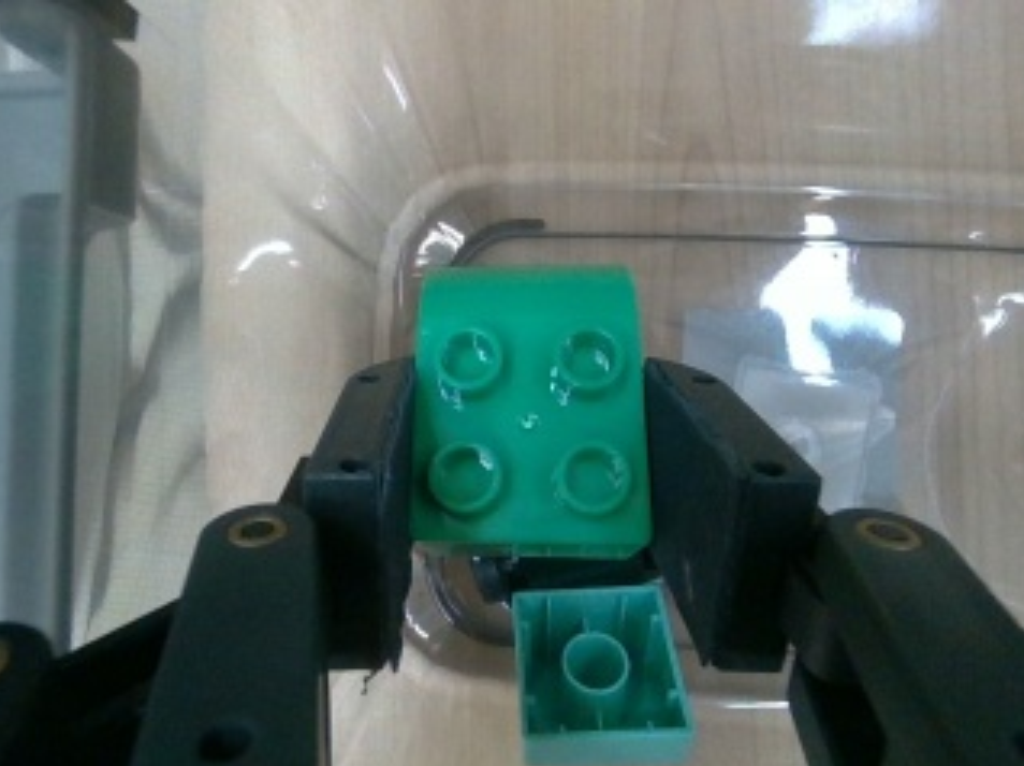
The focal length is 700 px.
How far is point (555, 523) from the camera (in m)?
0.099
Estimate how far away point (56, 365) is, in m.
0.068
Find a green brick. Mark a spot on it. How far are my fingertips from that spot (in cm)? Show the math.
Where the fingertips would meet: pixel (514, 425), depth ≈ 11.2 cm
Green brick: pixel (529, 407), depth ≈ 10.5 cm
Ahead = object depth - fingertip depth = 10.5 - 11.2 = -0.7 cm
Right of the fingertips ≈ 0.2 cm
Down from the fingertips ≈ -0.3 cm
Distance = √(ahead² + right² + down²) = √((-0.7)² + 0.2² + (-0.3)²) = 0.8 cm
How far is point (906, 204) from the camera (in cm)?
16.7
